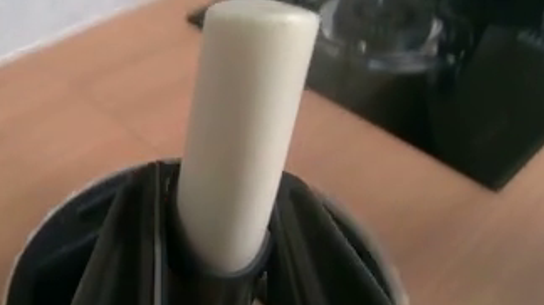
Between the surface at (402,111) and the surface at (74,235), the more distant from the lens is the surface at (402,111).
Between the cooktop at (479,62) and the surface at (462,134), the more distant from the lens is the cooktop at (479,62).
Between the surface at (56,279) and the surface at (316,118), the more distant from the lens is the surface at (316,118).
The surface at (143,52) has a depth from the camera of 676 millimeters.
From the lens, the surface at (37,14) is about 666 millimeters away.
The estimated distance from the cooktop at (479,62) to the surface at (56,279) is 649 millimeters.
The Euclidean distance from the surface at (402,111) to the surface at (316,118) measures 98 millimeters.
